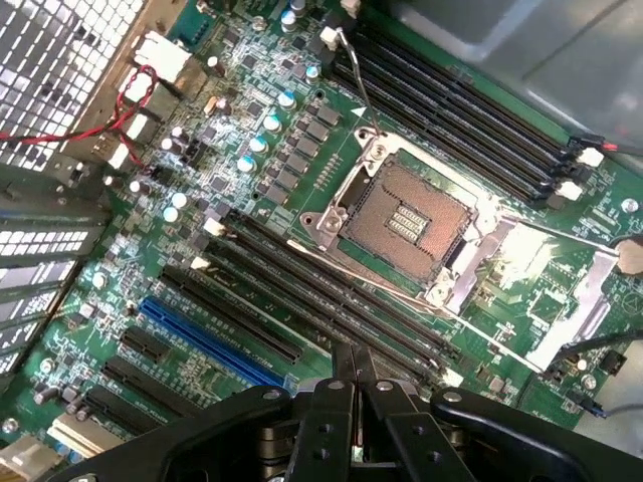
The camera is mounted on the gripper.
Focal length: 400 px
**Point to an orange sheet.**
I don't see an orange sheet.

**motherboard visible? Yes or no?**
Yes

**For this image, determine the depth of the surface at [209, 42]. Give it in cm. Tell me briefly.**
About 22.0 centimeters from the camera.

